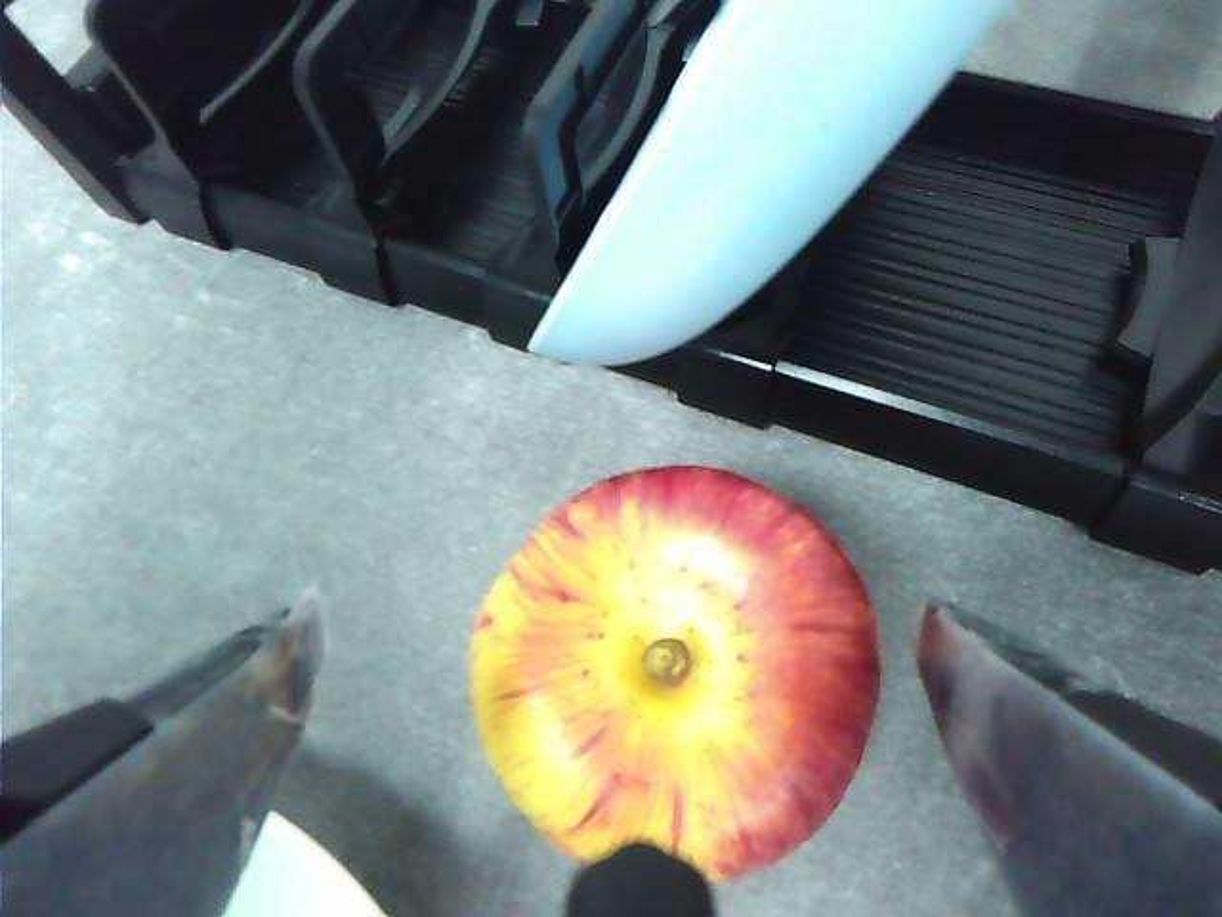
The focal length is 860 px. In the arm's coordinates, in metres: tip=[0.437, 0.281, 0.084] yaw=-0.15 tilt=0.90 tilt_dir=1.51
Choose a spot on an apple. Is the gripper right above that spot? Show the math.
Apple: pixel (673, 660)
Spot straight below the gripper: (625, 622)
Offset right in the picture ≈ 0.008 m
Offset up in the picture ≈ -0.006 m
Picture right, in the arm's axes = (cos(yaw), sin(yaw)) = (cos(-0.15), sin(-0.15)) = (0.989, -0.149)
Picture up, in the arm's axes = (-sin(yaw), cos(yaw)) = (0.149, 0.989)
Move = offset right × picture right + offset up × picture up = 0.008 × (0.989, -0.149) + (-0.006) × (0.149, 0.989) = (0.007, -0.007) m
Target = tip + move = (0.437, 0.281) + (0.007, -0.007) = (0.444, 0.274) m
Length of the move = √(0.007² + (-0.007)²) = 0.010 m
Lined up (within 0.02 m)? 0.010 < 0.02, so yes
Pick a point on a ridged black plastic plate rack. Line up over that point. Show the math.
Ridged black plastic plate rack: pixel (955, 365)
Spot straight below the gripper: (625, 622)
Offset right in the picture ≈ 0.076 m
Offset up in the picture ≈ 0.081 m
Picture right, in the arm's axes = (cos(yaw), sin(yaw)) = (cos(-0.15), sin(-0.15)) = (0.989, -0.149)
Picture up, in the arm's axes = (-sin(yaw), cos(yaw)) = (0.149, 0.989)
Move = offset right × picture right + offset up × picture up = 0.076 × (0.989, -0.149) + 0.081 × (0.149, 0.989) = (0.087, 0.069) m
Target = tip + move = (0.437, 0.281) + (0.087, 0.069) = (0.524, 0.350) m
Length of the move = √(0.087² + 0.069²) = 0.111 m
Already lined up (within 0.02 m)? 0.111 ≥ 0.02, so no
